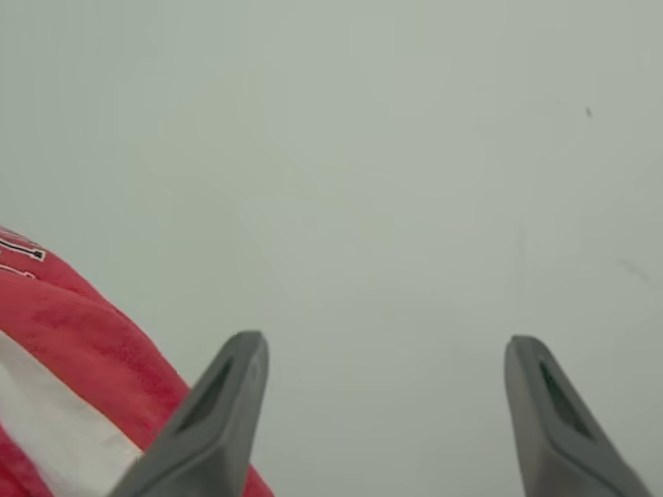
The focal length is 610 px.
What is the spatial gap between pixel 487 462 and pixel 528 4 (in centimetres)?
50.0

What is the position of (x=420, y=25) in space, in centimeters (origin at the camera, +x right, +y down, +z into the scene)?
(8.8, -21.9, 61.7)

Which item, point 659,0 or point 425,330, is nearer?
point 659,0

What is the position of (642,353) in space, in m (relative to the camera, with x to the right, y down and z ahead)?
(0.335, 0.113, 0.619)

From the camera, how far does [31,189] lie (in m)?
0.77

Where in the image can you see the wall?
(471, 66)

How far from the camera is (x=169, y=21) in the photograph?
0.68 m

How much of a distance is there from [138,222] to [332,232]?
23.4 centimetres

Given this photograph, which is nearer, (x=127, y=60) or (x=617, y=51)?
(x=617, y=51)

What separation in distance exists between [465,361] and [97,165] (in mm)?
479

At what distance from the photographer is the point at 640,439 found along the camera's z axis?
0.64 metres

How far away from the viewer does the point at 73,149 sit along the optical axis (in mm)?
742

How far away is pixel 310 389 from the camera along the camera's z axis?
0.73 metres

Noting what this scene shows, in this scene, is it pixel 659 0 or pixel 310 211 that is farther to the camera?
pixel 310 211

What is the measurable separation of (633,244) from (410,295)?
0.24 m

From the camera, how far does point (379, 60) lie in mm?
634

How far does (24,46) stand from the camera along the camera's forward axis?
732mm

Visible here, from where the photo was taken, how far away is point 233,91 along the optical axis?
681 millimetres
